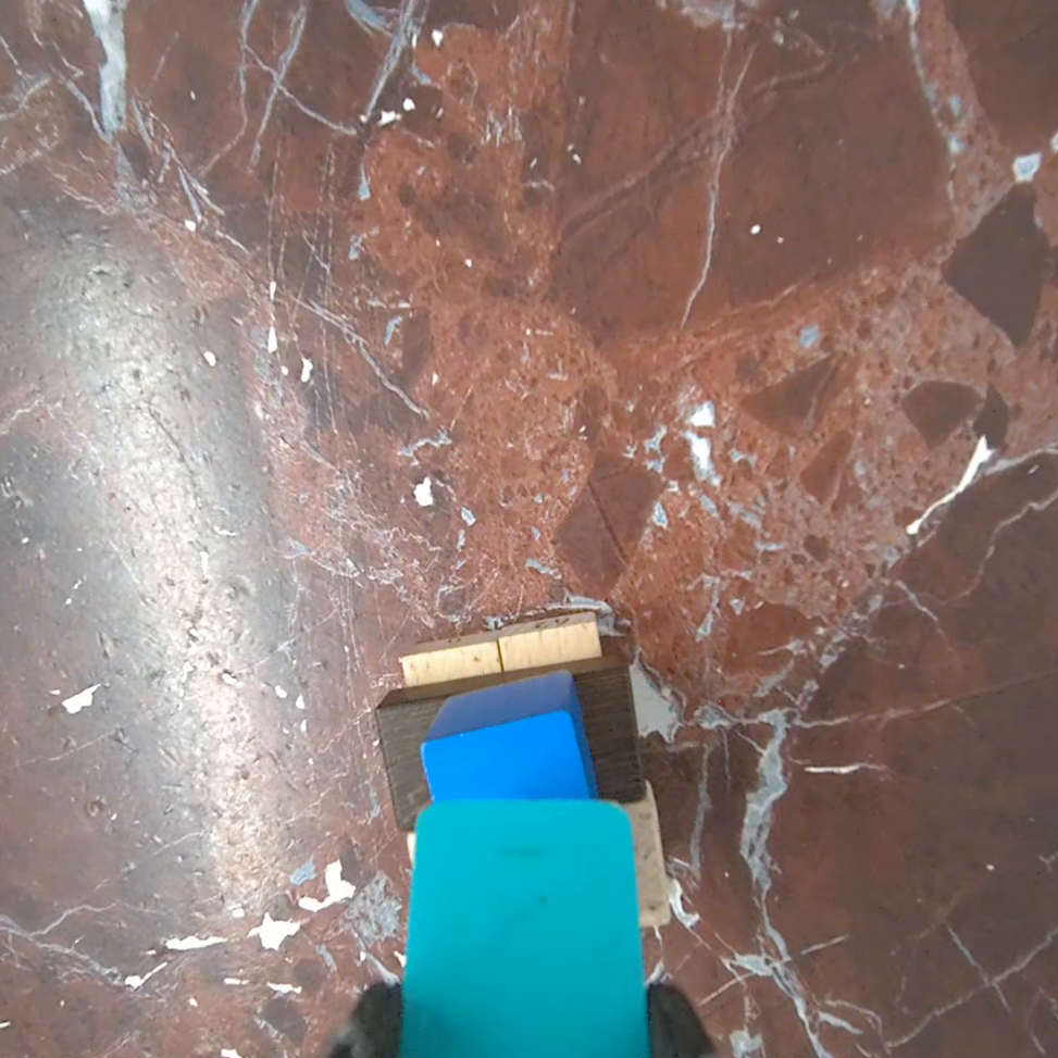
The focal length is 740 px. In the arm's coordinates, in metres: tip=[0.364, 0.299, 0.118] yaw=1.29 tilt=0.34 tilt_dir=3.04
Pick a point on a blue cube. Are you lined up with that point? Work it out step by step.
Blue cube: pixel (513, 747)
Going straight down, the gripper lands at: (504, 1017)
Offset right in the image ≈ -0.001 m
Offset up in the image ≈ 0.018 m
Image right, in the arm's axes = (cos(yaw), sin(yaw)) = (cos(1.29), sin(1.29)) = (0.277, 0.961)
Image up, in the arm's axes = (-sin(yaw), cos(yaw)) = (-0.961, 0.277)
Move = offset right × image right + offset up × image up = -0.001 × (0.277, 0.961) + 0.018 × (-0.961, 0.277) = (-0.018, 0.004) m
Goal = tip + move = (0.364, 0.299) + (-0.018, 0.004) = (0.346, 0.303) m
Length of the move = √((-0.018)² + 0.004²) = 0.018 m
Lined up (within 0.02 m)? 0.018 < 0.02, so yes
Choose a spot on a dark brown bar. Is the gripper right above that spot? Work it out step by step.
Dark brown bar: pixel (399, 747)
Going straight down, the gripper lands at: (504, 1017)
Offset right in the image ≈ -0.029 m
Offset up in the image ≈ 0.007 m
Image right, in the arm's axes = (cos(yaw), sin(yaw)) = (cos(1.29), sin(1.29)) = (0.277, 0.961)
Image up, in the arm's axes = (-sin(yaw), cos(yaw)) = (-0.961, 0.277)
Move = offset right × image right + offset up × image up = -0.029 × (0.277, 0.961) + 0.007 × (-0.961, 0.277) = (-0.015, -0.026) m
Goal = tip + move = (0.364, 0.299) + (-0.015, -0.026) = (0.349, 0.273) m
Length of the move = √((-0.015)² + (-0.026)²) = 0.030 m
Lined up (within 0.02 m)? 0.030 ≥ 0.02, so no
